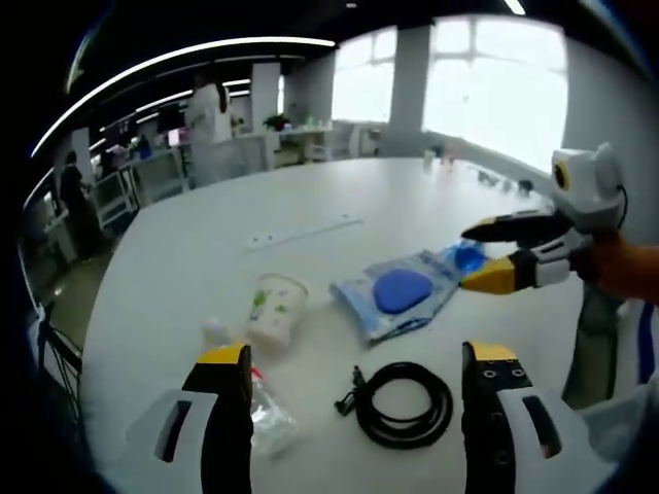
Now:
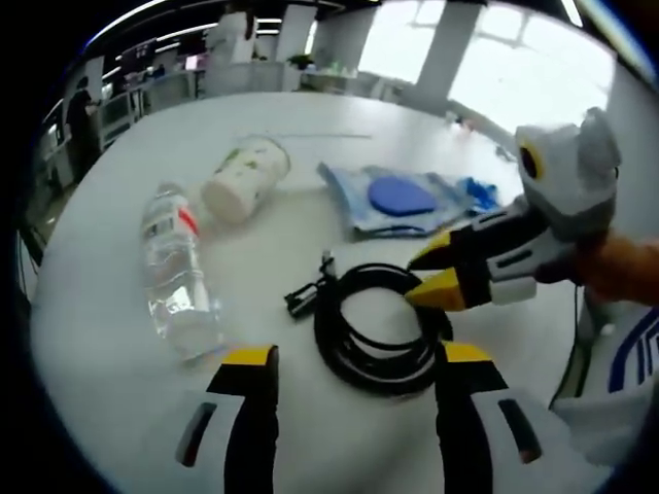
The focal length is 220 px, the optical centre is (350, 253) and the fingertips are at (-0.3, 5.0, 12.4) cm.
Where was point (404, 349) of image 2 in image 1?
[420, 418]
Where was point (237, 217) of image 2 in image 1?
[282, 351]
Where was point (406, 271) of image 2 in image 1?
[415, 364]
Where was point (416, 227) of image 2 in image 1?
[417, 319]
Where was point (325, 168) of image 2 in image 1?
[335, 287]
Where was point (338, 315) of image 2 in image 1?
[372, 408]
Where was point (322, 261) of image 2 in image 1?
[354, 376]
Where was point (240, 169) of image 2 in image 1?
[274, 316]
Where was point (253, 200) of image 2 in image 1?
[289, 334]
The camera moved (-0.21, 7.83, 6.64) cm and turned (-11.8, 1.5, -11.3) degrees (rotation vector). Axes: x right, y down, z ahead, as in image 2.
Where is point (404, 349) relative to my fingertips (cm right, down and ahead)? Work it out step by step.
Same point in image 1: (420, 418)
Lens distortion: too large to triangulate
Estimated depth ≈ 14.3 cm
Right of the camera ≈ 3.8 cm
Down from the camera ≈ 6.8 cm
From the fingertips = (right, down, depth) − fingertips = (3.8, 6.8, 14.3) − (-0.3, 5.0, 12.4) = (4.1, 1.8, 1.9) cm
Would the fingertips close on that exact spot? no
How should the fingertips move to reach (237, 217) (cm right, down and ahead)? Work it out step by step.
Same point in image 1: (282, 351)
Lens distortion: too large to triangulate
Estimated depth ≈ 18.2 cm
Right of the camera ≈ -10.5 cm
Down from the camera ≈ -3.4 cm
From the fingertips = (right, down, depth) − fingertips = (-10.5, -3.4, 18.2) − (-0.3, 5.0, 12.4) = (-10.2, -8.4, 5.8) cm
Would the fingertips close on that exact spot? no
